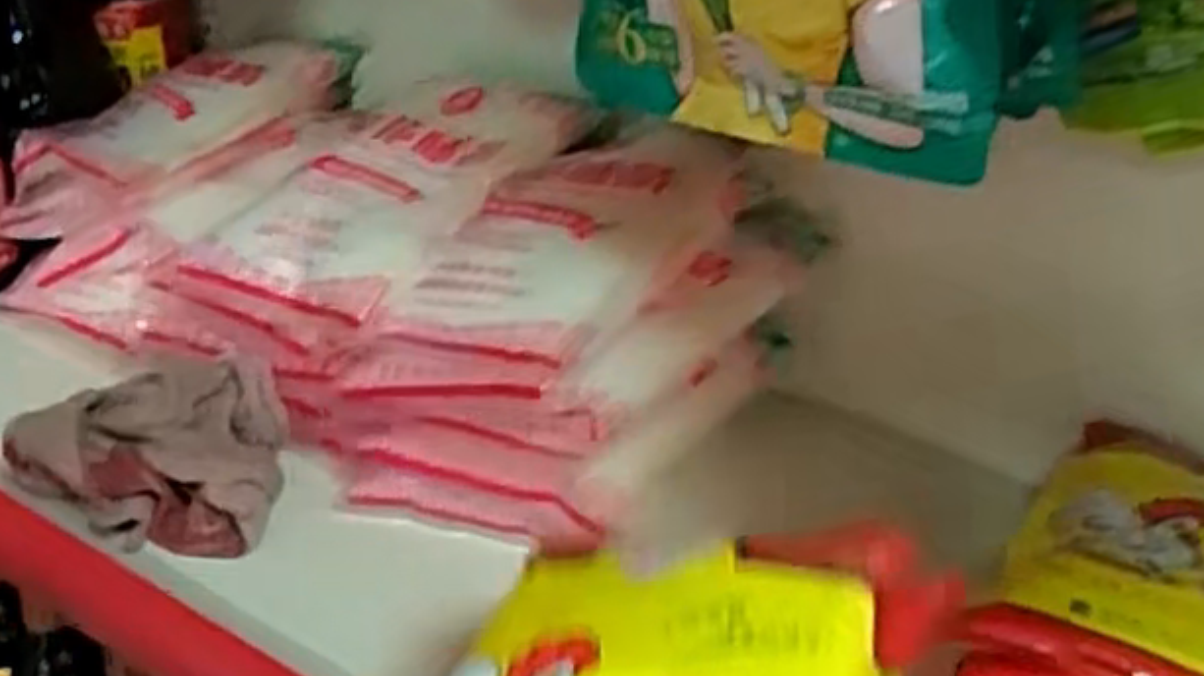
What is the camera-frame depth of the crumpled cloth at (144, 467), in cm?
66.2
